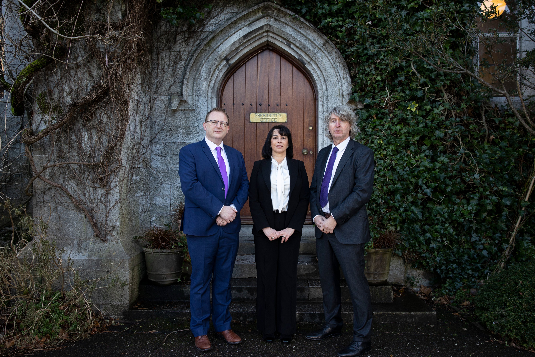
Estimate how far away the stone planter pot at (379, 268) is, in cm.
327.1
